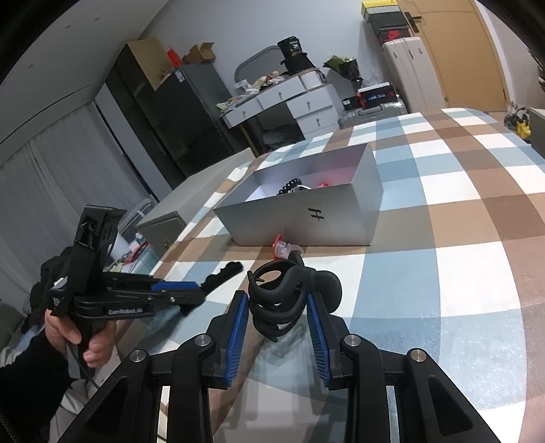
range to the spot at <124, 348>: 229 millimeters
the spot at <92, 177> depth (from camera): 2445 millimeters
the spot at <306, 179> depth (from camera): 293 millimeters
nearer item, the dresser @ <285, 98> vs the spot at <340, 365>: The spot at <340, 365>
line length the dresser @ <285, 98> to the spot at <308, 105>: 188 millimeters
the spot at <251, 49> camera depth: 1712 millimeters
